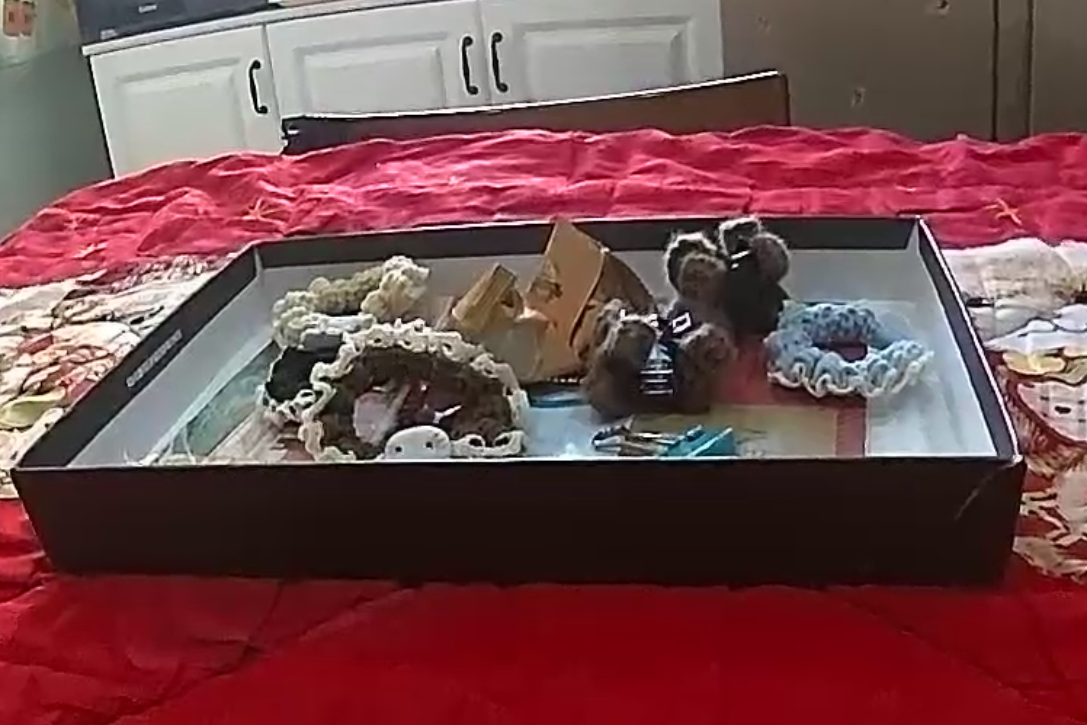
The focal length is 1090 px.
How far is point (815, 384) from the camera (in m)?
0.380
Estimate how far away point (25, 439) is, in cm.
43.2
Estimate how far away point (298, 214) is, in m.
0.661
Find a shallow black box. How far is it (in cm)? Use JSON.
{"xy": [935, 515], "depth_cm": 28.8}
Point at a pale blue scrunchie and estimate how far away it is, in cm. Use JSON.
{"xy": [805, 345], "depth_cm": 40.0}
